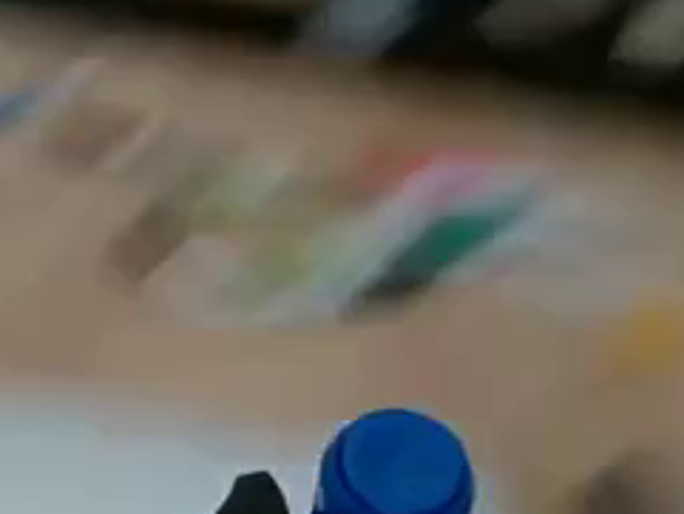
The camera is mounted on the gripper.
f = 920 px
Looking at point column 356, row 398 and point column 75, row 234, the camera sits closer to point column 356, row 398.
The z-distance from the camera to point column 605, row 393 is 400 mm.
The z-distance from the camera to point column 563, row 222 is 486 mm.
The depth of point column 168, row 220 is 464 mm.
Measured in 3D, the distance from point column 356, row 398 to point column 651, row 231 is 193 mm.
